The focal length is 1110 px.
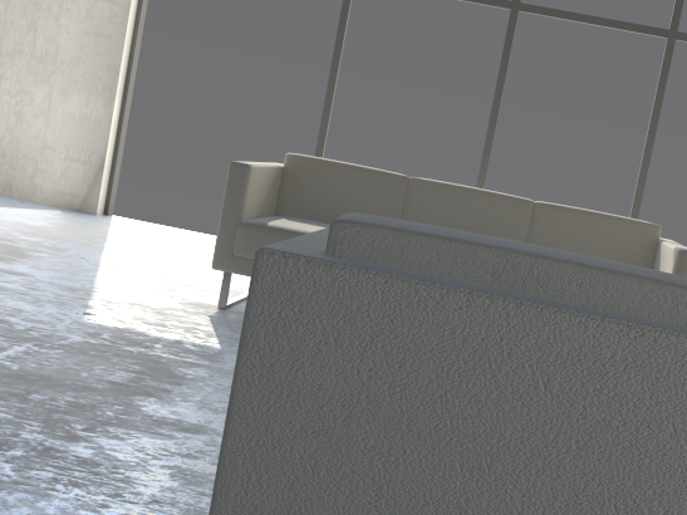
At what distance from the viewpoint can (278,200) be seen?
506cm

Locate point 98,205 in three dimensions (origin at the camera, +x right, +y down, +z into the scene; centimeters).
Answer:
(-152, -32, 707)

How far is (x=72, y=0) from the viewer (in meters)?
6.98

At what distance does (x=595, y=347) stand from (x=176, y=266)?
4122mm

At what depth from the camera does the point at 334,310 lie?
1575mm

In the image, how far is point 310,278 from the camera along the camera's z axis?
158 cm

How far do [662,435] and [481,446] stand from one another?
0.25 metres

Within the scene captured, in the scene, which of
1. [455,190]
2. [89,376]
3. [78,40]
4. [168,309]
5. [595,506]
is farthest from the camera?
[78,40]

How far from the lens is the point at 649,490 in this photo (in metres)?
1.52

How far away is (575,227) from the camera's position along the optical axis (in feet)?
15.9

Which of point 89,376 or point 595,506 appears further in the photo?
point 89,376

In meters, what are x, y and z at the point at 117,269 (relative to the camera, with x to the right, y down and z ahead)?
(-1.00, 0.05, 5.06)

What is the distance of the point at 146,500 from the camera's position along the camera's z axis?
2.21 meters

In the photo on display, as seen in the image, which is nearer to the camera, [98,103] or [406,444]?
[406,444]

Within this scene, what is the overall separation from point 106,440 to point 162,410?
1.11 feet

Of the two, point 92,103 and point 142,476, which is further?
point 92,103

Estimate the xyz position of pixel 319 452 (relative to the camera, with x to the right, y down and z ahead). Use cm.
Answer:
(-3, 28, 159)

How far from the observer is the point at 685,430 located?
4.95 feet

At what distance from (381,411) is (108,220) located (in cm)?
557

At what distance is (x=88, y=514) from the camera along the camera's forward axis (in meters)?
2.09

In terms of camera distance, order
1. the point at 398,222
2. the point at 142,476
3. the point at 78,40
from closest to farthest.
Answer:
the point at 398,222
the point at 142,476
the point at 78,40

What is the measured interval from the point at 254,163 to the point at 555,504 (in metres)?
3.22

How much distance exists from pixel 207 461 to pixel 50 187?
4901mm
